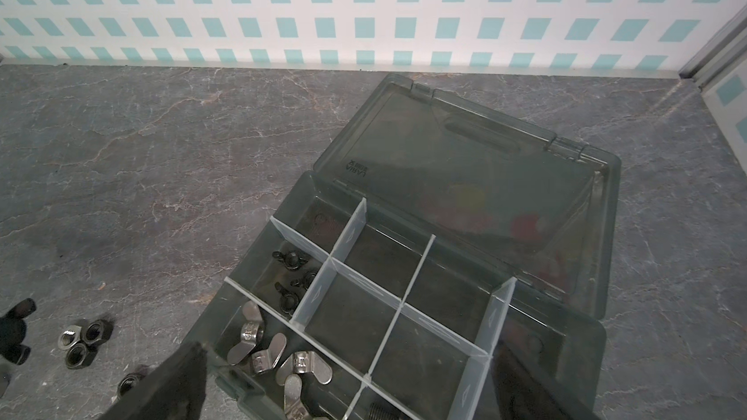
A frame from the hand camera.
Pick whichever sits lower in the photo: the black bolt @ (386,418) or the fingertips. the black bolt @ (386,418)
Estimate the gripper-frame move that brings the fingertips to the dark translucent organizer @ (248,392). left: 8.3 centimetres, down: 15.4 centimetres, forward: 8.8 centimetres
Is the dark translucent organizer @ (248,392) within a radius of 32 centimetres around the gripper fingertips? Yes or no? yes
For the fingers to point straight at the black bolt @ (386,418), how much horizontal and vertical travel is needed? right: 3.0 centimetres, down: 17.9 centimetres
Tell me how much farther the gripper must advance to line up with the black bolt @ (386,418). approximately 8.4 centimetres
